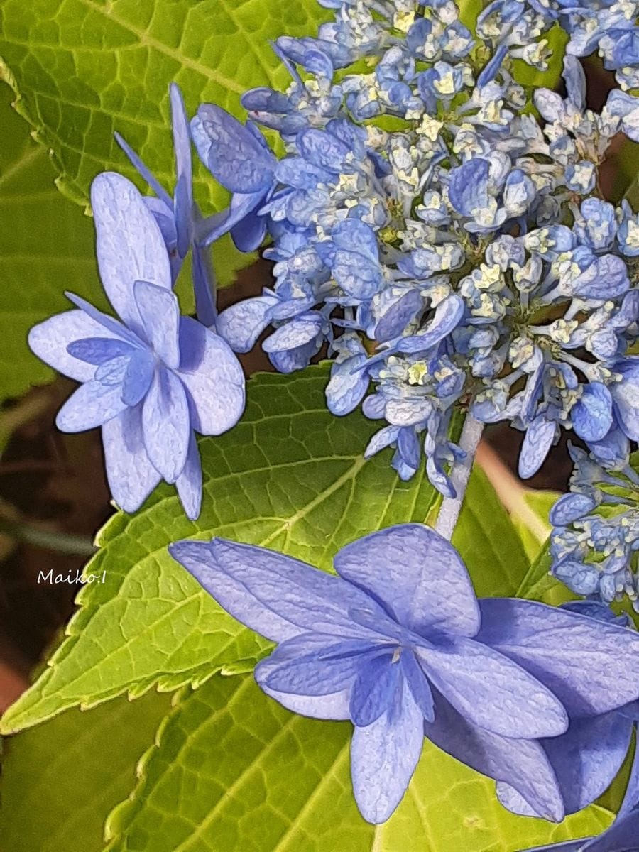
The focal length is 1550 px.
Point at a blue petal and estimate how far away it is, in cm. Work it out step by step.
Pixel: (275, 589)
Endpoints: (170, 549), (378, 634)
Size in the image = √((378 − 170)² + (634 − 549)²) = 225 px
Physical size ≈ 2.9 cm
Depth = focal length × physical size / size in the image = 1550 × 2.9 / 225 = 20.0 cm
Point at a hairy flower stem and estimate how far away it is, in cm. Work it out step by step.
Pixel: (459, 477)
Endpoints: (444, 537), (473, 417)
Size in the image = √((473 − 444)² + (537 − 417)²) = 123 px
Physical size ≈ 1.7 cm
Depth = focal length × physical size / size in the image = 1550 × 1.7 / 123 = 21.4 cm
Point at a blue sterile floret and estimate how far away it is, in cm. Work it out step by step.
Pixel: (141, 358)
Endpoints: (106, 172), (190, 517)
Size in the image = √((190 − 106)² + (517 − 172)²) = 355 px
Physical size ≈ 4.8 cm
Depth = focal length × physical size / size in the image = 1550 × 4.8 / 355 = 21.0 cm
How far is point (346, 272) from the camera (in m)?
0.194
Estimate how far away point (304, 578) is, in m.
0.198
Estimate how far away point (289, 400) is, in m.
0.274
